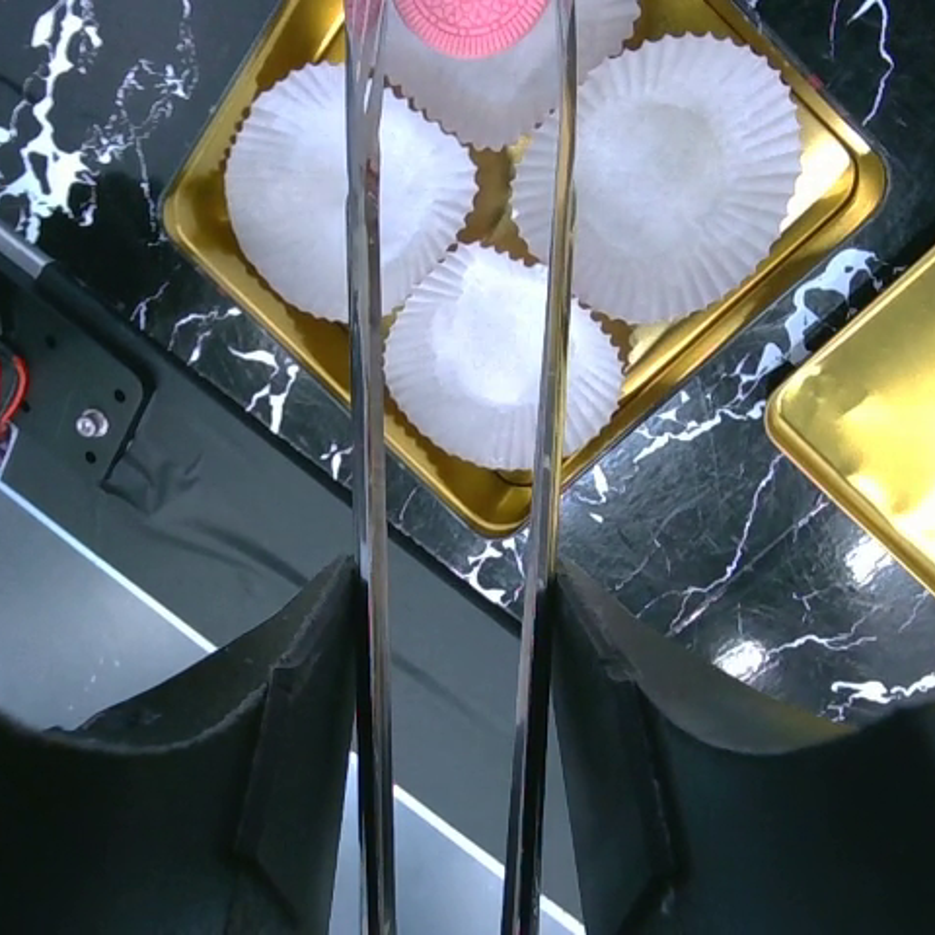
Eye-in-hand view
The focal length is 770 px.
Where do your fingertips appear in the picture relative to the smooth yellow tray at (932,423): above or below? The fingertips appear below the smooth yellow tray at (932,423) in the picture.
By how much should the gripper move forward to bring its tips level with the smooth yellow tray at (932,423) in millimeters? 105 mm from the fingertips.
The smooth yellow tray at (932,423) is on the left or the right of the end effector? Easy: right.
